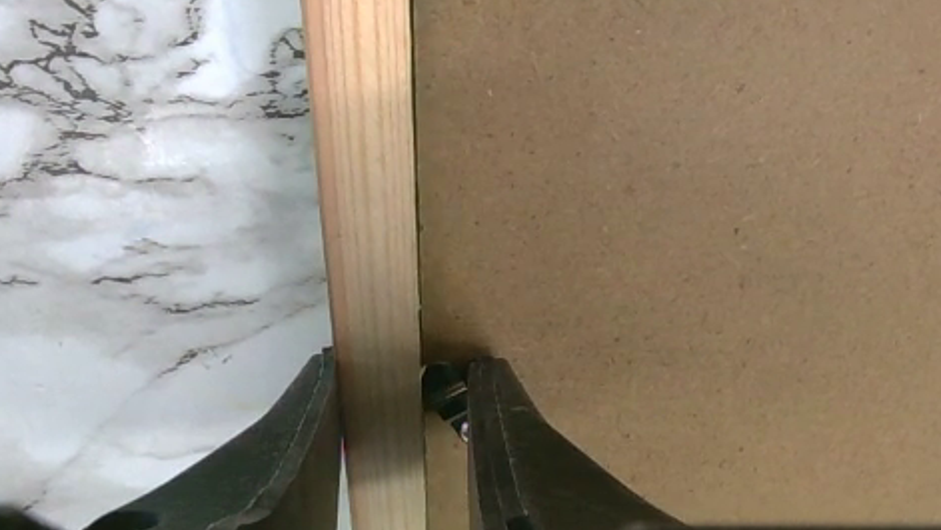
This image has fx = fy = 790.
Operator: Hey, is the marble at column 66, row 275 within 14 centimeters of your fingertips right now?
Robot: Yep.
